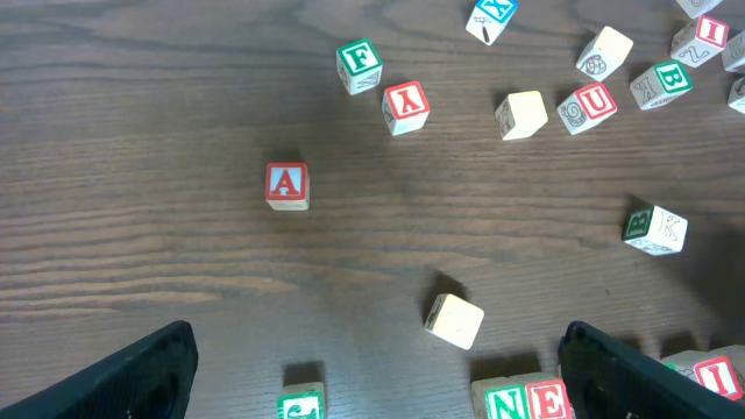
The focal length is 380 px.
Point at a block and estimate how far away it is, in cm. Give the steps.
Pixel: (357, 58)
Edges: (350, 43), (368, 88)
Apparent span = √((368 - 350)² + (88 - 43)²) = 48 px
Physical span ≈ 4.0 cm
Distance from the camera = focal length · physical span / apparent span = 380 · 4.0 / 48 = 31.7 cm
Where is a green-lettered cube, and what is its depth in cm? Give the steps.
Pixel: (655, 228)
Edges: (647, 251), (665, 211)
Apparent span = √((665 - 647)² + (251 - 211)²) = 44 px
Physical span ≈ 3.6 cm
Distance from the camera = focal length · physical span / apparent span = 380 · 3.6 / 44 = 31.1 cm
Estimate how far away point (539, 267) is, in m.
0.318
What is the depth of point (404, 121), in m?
0.311
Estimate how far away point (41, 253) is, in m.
0.287
